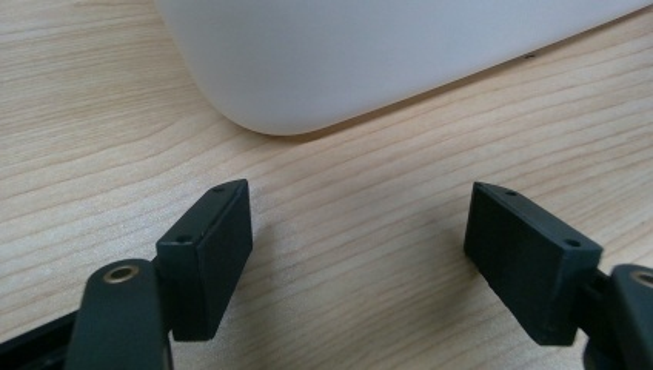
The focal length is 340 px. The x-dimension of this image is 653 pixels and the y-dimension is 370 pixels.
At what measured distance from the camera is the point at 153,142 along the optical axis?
0.425ft

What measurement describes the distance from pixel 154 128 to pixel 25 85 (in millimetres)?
65

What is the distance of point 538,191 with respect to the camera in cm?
12.0

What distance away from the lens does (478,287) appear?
105 millimetres

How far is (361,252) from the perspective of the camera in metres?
0.110

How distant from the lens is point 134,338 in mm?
50

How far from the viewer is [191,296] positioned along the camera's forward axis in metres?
0.068

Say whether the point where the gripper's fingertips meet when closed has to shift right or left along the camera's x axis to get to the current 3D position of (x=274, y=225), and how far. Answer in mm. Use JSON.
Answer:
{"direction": "left", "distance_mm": 27}

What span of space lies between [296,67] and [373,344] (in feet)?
0.270

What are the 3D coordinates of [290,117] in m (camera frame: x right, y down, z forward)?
(-0.012, -0.022, 0.110)

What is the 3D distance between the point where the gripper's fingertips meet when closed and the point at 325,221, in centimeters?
1.1

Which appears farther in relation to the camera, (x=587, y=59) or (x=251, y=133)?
(x=587, y=59)

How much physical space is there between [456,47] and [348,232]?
7.2 centimetres

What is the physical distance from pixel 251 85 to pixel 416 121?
0.068 m

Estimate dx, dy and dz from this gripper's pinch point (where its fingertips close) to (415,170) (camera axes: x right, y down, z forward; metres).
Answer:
(0.023, -0.013, 0.010)

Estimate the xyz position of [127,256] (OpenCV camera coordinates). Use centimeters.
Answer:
(-6.5, 2.3, 10.8)

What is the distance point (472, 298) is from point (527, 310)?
0.035 meters

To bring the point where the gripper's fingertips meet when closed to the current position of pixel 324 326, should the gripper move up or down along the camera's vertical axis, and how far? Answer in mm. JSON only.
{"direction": "down", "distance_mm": 34}

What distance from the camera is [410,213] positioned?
11.6 centimetres

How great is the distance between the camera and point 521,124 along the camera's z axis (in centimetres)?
13.4

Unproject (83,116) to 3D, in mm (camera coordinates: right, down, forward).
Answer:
(-99, -28, 135)

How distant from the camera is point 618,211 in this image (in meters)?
0.115

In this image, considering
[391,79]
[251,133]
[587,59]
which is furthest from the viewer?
[587,59]

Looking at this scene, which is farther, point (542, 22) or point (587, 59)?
point (587, 59)

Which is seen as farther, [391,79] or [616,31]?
[616,31]

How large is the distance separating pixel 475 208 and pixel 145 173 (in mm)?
112

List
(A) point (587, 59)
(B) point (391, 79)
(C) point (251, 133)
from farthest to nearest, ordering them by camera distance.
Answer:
(A) point (587, 59)
(C) point (251, 133)
(B) point (391, 79)
